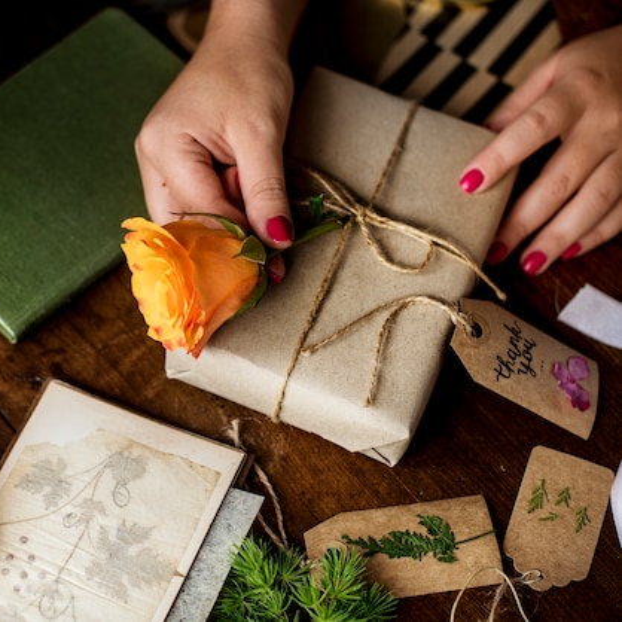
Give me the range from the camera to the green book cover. 825 millimetres.
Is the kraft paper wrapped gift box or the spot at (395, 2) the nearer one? The kraft paper wrapped gift box.
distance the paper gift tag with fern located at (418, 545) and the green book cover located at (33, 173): 310 millimetres.
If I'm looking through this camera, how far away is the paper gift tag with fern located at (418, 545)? 729 millimetres.
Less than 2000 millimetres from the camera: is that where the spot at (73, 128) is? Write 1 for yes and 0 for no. 1
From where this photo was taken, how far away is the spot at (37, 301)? 786 millimetres.
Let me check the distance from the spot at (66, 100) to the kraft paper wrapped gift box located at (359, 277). 223 millimetres.
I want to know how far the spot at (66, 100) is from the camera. 848 millimetres.
